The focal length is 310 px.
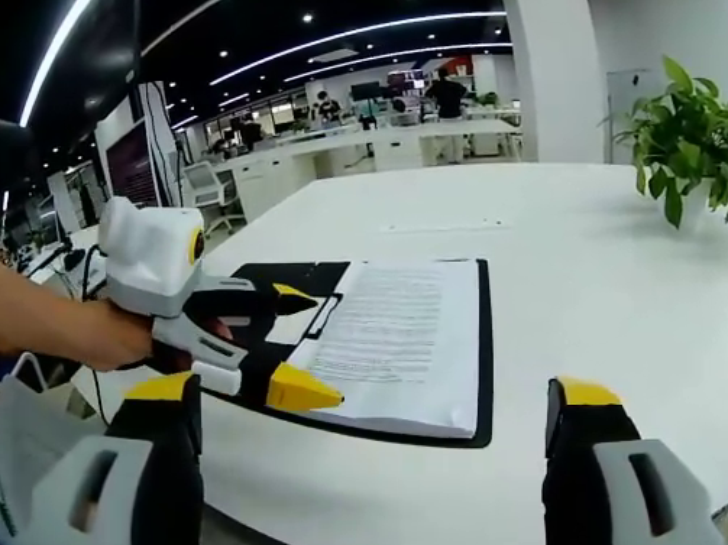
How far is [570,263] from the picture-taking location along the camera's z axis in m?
0.402

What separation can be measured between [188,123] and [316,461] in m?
6.684

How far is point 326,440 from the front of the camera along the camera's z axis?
0.252 metres

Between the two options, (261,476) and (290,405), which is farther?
(261,476)

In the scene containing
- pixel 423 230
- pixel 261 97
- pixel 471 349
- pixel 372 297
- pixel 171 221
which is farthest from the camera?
pixel 261 97

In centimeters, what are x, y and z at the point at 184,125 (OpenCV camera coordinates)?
(-367.9, -292.4, 490.8)

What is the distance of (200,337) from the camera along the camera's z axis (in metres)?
0.177

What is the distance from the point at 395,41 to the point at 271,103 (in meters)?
2.951

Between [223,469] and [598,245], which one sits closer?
[223,469]

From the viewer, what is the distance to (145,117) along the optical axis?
439 millimetres

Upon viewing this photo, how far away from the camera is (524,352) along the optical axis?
0.958 feet

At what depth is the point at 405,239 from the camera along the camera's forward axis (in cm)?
58.8

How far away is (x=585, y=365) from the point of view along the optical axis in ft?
0.815

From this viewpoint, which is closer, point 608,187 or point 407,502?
point 407,502

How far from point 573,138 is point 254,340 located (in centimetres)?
292.1

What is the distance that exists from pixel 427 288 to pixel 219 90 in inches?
256.62

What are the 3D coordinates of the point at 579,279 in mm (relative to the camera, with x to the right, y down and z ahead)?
(312, 16, 365)

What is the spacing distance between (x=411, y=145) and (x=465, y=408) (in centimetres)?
232.8

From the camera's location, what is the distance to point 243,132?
14.567 ft

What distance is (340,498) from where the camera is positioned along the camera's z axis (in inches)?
7.83

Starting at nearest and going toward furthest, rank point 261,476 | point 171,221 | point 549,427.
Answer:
point 549,427, point 171,221, point 261,476

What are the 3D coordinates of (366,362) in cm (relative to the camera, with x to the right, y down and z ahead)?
(0.3, 9.6, 31.8)

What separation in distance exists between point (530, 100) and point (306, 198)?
2371 millimetres
